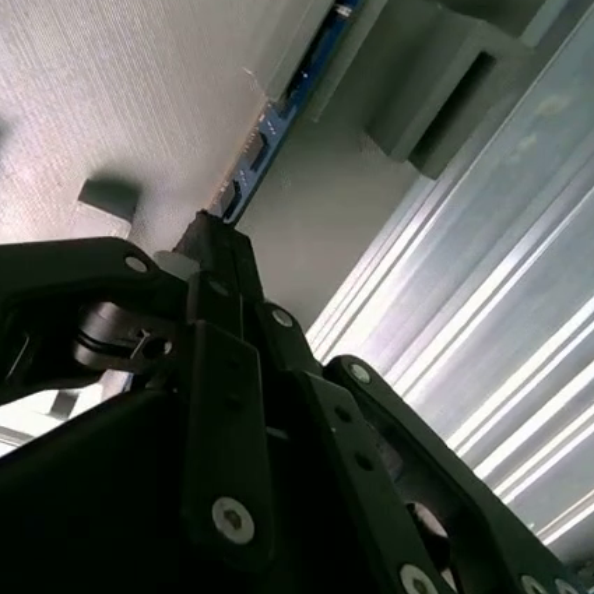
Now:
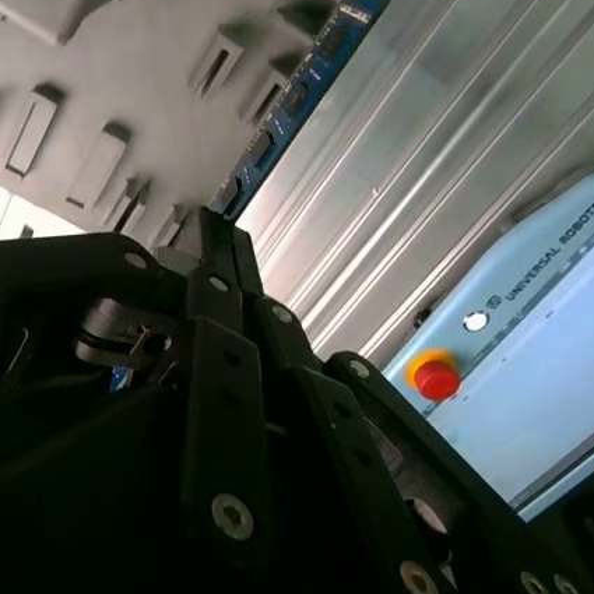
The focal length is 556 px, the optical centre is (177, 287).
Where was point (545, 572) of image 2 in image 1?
on the gripper
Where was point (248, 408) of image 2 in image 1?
on the gripper
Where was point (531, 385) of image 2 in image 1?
out of view
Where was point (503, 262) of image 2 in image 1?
out of view
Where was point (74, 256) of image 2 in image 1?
on the gripper
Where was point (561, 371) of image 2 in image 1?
out of view
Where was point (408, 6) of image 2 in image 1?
out of view
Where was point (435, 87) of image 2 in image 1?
out of view
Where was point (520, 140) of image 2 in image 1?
out of view
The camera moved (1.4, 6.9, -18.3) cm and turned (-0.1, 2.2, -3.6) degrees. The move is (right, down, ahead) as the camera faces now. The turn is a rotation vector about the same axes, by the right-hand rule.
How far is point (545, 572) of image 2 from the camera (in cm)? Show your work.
Same point in image 1: it moves with the camera, so can't triangulate
Depth by eye ≈ 8.9 cm
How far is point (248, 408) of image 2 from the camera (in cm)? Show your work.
Same point in image 1: it moves with the camera, so can't triangulate
Depth by eye ≈ 8.7 cm
